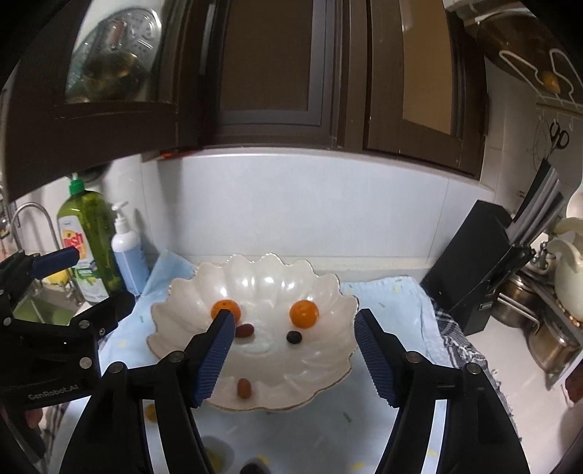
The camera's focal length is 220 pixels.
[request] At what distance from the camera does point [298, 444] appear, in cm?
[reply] 17.6 centimeters
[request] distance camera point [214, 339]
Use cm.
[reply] 8.8 centimeters
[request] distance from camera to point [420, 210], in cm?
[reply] 39.1 centimeters
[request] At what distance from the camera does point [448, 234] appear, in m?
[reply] 0.422 meters
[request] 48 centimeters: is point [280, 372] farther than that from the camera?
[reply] No
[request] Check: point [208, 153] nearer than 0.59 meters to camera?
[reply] Yes
